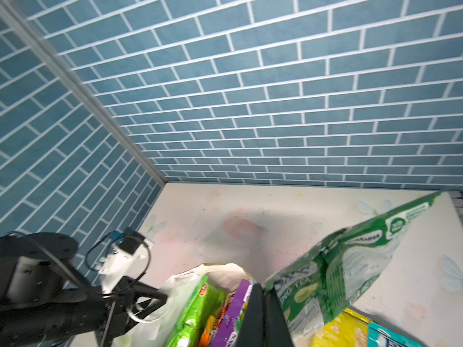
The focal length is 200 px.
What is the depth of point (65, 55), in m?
0.581
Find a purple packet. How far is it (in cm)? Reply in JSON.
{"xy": [226, 335], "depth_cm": 35.2}
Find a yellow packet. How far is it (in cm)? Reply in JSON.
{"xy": [345, 331], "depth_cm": 44.9}
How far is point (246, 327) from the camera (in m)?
0.067
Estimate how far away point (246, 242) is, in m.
0.674
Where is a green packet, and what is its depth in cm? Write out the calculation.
Pixel: (207, 299)
Opposite edges: (183, 309), (206, 322)
Size in the image = sqrt((206 - 183)^2 + (322 - 309)^2) = 26 px
True size ≈ 5.1 cm
Distance = focal length * true size / size in the image = 200 * 5.1 / 26 = 39.2 cm
